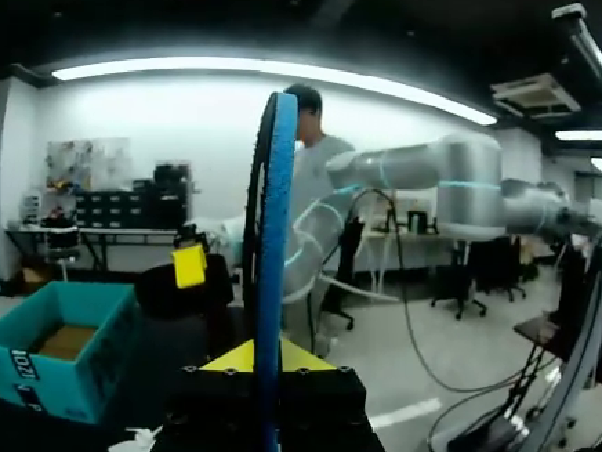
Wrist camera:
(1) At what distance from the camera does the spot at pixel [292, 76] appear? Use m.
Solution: approximately 3.19 m
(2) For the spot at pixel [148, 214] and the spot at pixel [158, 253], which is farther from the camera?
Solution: the spot at pixel [158, 253]
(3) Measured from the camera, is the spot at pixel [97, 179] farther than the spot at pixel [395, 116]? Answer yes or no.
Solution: no
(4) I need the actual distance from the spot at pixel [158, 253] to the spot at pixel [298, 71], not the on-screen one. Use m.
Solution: approximately 2.55 m
